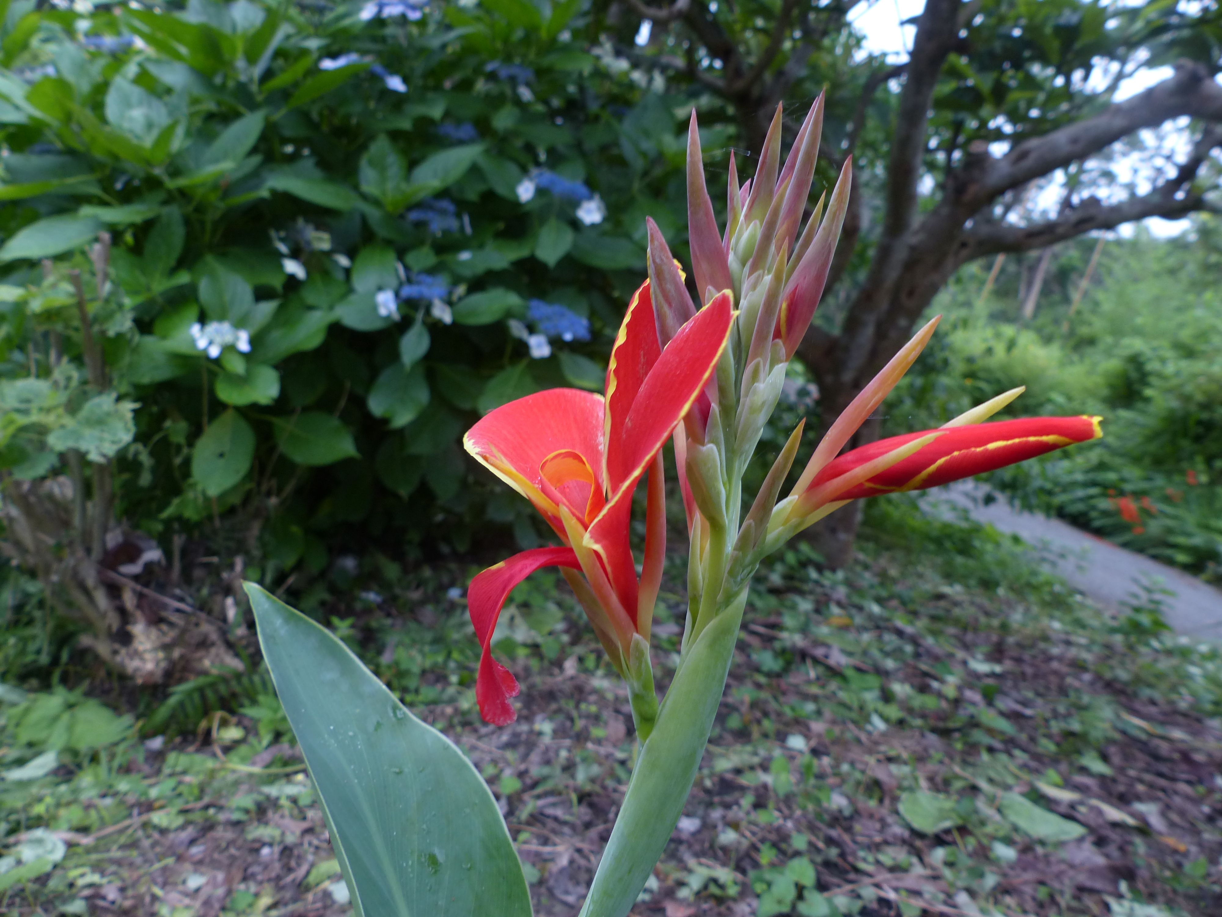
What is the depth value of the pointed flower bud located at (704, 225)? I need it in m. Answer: 0.192
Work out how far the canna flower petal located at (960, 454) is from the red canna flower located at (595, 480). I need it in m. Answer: 0.080
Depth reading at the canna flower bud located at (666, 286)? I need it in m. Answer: 0.189
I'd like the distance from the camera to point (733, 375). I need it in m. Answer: 0.189
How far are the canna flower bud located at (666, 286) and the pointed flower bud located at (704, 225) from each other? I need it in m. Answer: 0.017
